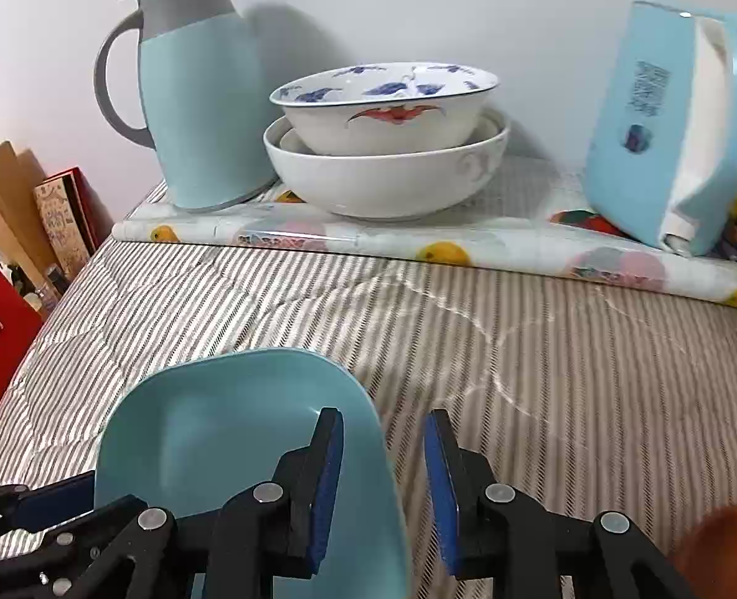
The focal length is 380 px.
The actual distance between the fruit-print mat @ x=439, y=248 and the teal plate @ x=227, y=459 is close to 183 mm.
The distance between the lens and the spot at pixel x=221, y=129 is 303 mm.
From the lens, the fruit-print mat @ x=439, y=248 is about 252 mm away.
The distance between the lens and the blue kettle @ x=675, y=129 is 183 mm.
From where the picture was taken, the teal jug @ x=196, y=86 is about 268 mm away.
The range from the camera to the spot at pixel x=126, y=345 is 250 mm.
